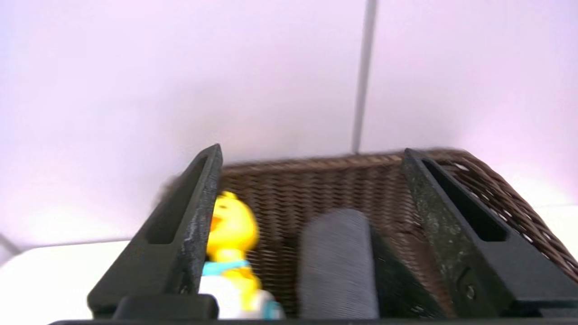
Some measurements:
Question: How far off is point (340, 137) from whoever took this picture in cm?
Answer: 27 cm

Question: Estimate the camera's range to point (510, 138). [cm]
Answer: 28 cm

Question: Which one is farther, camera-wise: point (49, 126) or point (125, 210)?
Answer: Point (125, 210)

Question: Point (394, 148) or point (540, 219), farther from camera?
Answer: Point (394, 148)

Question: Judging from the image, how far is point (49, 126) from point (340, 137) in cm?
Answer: 25 cm

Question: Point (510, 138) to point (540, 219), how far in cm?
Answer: 10 cm

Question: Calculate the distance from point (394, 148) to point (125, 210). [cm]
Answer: 29 cm

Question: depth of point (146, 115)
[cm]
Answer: 25 cm

